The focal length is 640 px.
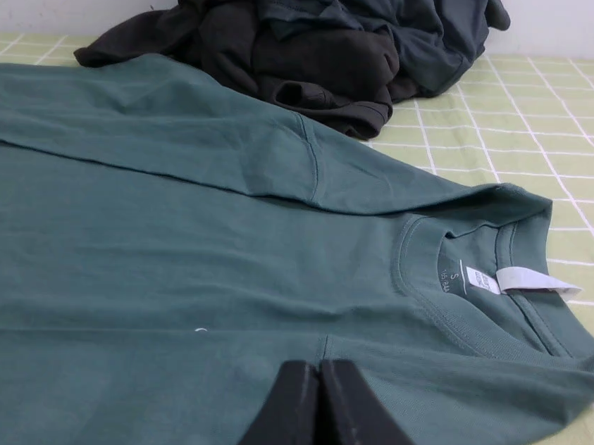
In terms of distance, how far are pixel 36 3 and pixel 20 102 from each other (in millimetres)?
215

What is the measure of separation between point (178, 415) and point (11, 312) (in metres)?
0.125

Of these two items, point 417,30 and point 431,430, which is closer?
point 431,430

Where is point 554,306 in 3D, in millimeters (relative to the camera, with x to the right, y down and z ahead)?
(150, 49, 373)

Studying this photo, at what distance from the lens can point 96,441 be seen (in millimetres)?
286

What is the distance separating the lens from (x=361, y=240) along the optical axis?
0.424 metres

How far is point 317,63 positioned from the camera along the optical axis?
0.571m

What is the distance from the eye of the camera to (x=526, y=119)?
23.61 inches

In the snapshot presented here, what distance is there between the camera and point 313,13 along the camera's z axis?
0.567 meters

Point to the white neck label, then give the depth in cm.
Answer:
(527, 279), 39.1 cm

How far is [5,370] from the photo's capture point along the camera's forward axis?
12.59 inches

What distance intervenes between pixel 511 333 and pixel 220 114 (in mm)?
298

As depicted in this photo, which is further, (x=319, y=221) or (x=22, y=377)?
(x=319, y=221)

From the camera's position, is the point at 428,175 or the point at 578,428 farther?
the point at 428,175

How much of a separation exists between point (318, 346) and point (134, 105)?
320 mm

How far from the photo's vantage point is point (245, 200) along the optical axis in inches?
18.27

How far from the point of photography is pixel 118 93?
1.900 feet

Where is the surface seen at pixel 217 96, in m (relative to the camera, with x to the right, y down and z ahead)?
(-0.067, -0.106, 0.540)
